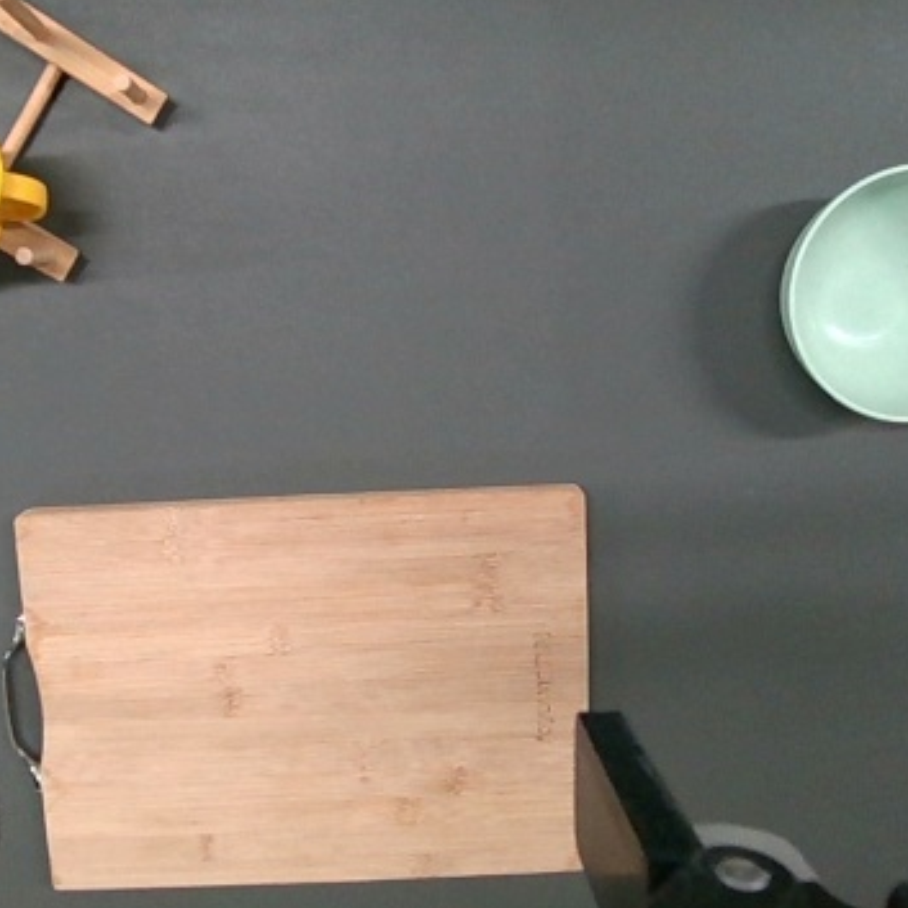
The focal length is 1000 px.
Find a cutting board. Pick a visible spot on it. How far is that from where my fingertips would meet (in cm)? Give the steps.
Where the fingertips would meet: at (287, 779), depth ≈ 16.4 cm
Cutting board: at (333, 685), depth ≈ 59.0 cm
Ahead = object depth - fingertip depth = 59.0 - 16.4 = 42.6 cm
Right of the fingertips ≈ 0.0 cm
Down from the fingertips ≈ 10.6 cm
Distance = sqrt(ahead^2 + right^2 + down^2) = sqrt(42.6^2 + 0.0^2 + 10.6^2) = 43.9 cm
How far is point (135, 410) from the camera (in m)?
0.583
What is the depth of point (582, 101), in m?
0.557
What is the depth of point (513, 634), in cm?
58.3
